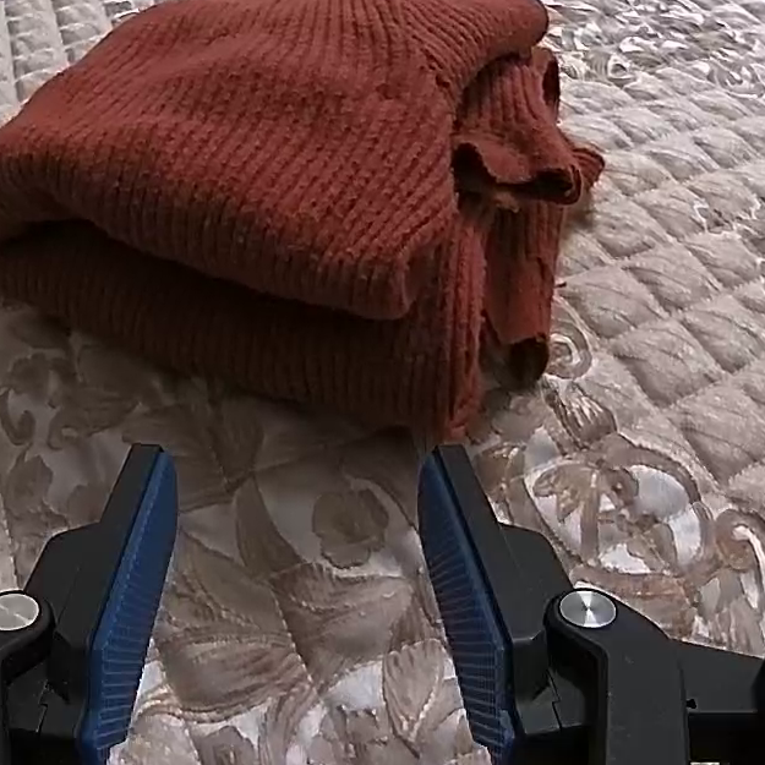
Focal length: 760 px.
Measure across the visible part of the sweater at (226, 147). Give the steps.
Actual size ≈ 16.9 cm
Opposite edges: (34, 93), (560, 241)
Size in pixels = √((560 - 34)² + (241 - 93)²) = 546 px
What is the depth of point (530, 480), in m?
0.184
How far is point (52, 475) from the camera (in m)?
0.191
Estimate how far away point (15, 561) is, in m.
0.172
